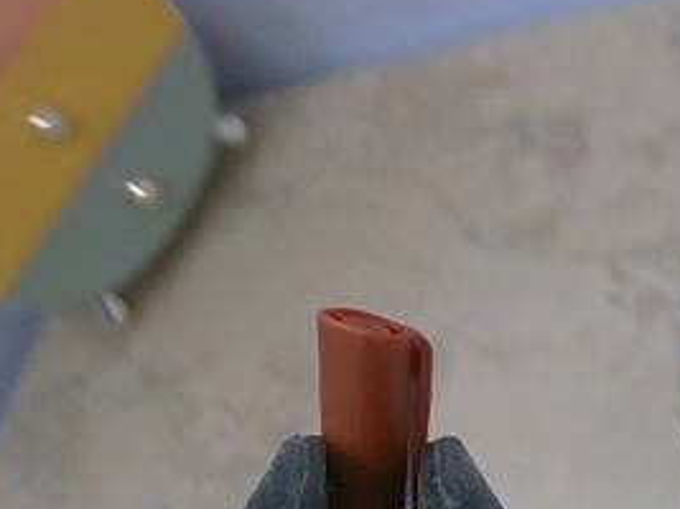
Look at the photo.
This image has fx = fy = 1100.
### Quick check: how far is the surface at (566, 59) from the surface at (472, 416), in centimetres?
~23.3 centimetres

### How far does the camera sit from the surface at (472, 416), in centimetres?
~54.6 centimetres

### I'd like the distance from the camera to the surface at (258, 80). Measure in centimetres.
~85.6 centimetres

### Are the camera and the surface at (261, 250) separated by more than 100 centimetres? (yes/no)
No

